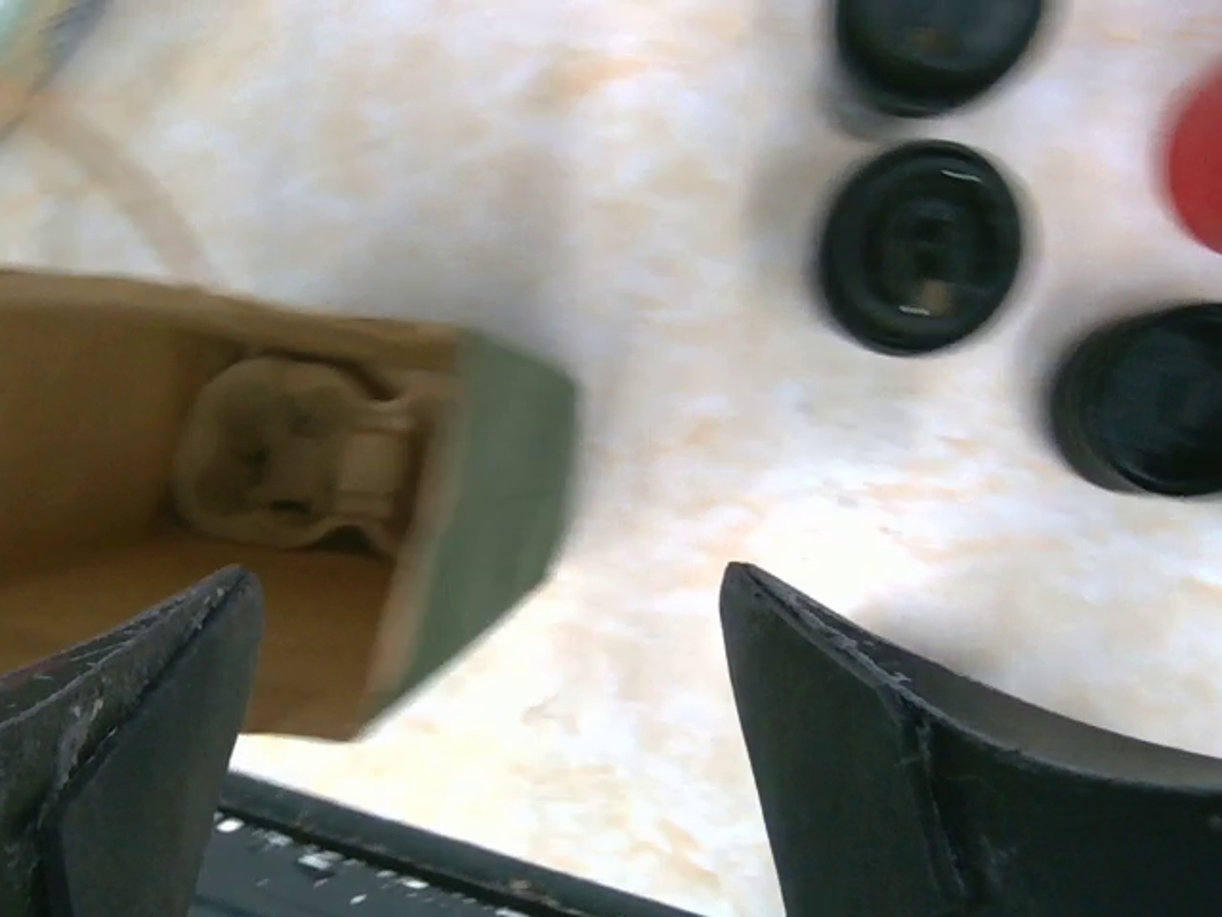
### For a two-finger grasp, how wide is the lid at pixel x=925, y=228 in centimetres? Use a full sentence.
A gripper closing on the lid at pixel x=925, y=228 needs an opening of about 7.8 cm.

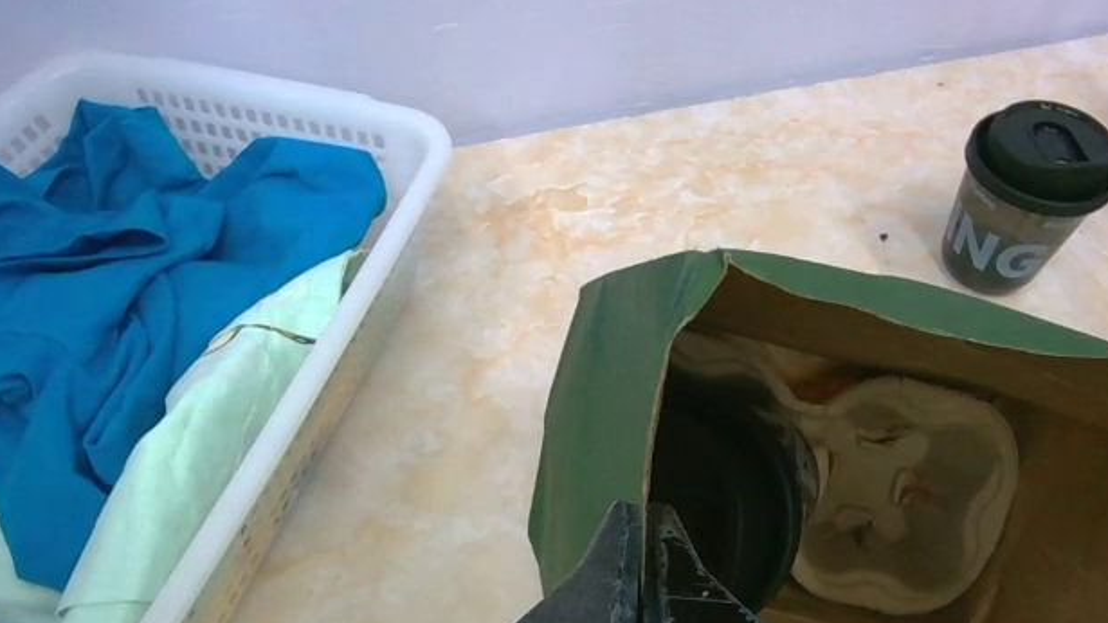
### For a two-finger grasp, how wide is the black cup at pixel x=1042, y=179 in centimetres? Use a full sentence.
A gripper closing on the black cup at pixel x=1042, y=179 needs an opening of about 8.1 cm.

